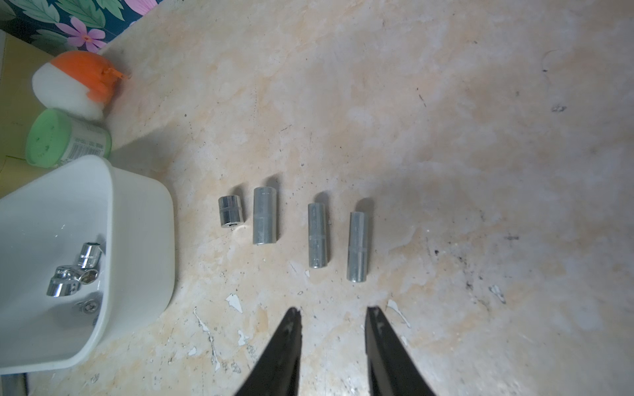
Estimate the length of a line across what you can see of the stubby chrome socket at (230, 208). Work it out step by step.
Physical size ≈ 2.7 cm
Endpoints: (229, 195), (232, 226)
Apparent size = √((232 − 229)² + (226 − 195)²) = 31 px
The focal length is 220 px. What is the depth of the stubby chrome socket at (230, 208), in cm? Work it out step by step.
Depth = focal length × physical size ÷ apparent size = 220 × 2.7 ÷ 31 = 19.2 cm
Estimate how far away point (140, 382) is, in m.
0.229
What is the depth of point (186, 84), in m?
0.283
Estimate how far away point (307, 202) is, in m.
0.199
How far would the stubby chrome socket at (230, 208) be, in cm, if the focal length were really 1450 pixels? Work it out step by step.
Depth = focal length × physical size ÷ apparent size = 1450 × 2.7 ÷ 31 = 126.3 cm
